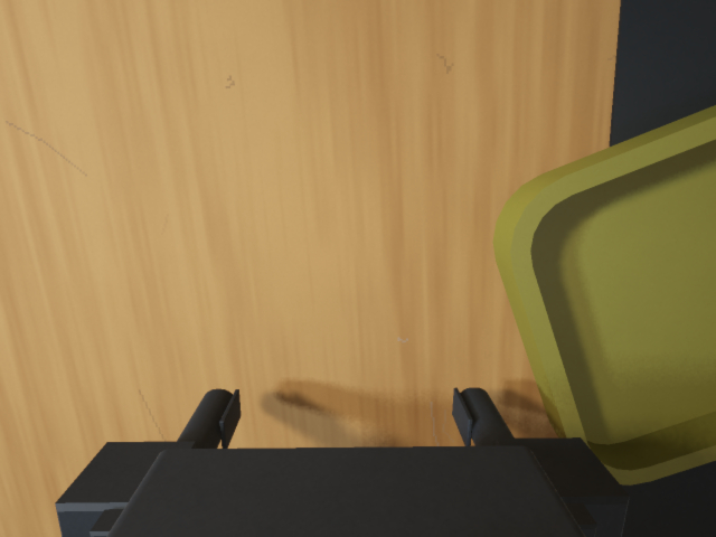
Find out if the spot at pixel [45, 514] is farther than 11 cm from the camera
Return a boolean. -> True
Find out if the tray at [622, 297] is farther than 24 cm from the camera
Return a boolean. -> False
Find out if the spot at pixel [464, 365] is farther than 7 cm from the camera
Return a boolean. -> True
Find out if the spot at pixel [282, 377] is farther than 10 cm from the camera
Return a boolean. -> True
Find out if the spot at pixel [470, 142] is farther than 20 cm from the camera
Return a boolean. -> False
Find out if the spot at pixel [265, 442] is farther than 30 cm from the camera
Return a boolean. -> False
